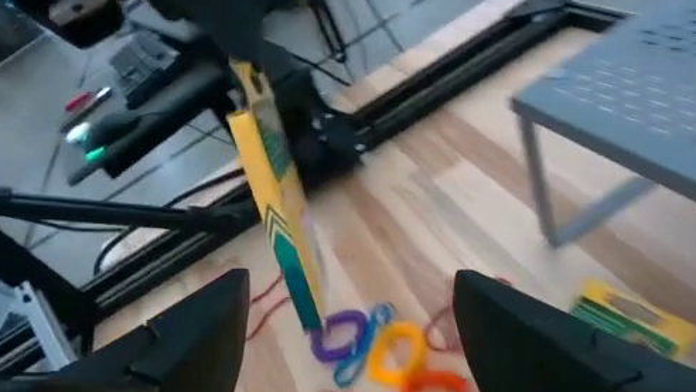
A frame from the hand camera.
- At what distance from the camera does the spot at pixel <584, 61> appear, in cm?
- I'd say 30 cm.
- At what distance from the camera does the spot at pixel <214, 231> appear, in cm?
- I'd say 56 cm.
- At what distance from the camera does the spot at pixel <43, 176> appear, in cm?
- I'd say 332 cm.
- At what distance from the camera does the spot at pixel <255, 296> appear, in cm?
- I'd say 49 cm.
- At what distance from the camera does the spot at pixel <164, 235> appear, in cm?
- I'd say 61 cm.
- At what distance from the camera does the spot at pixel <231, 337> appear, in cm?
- I'd say 9 cm.
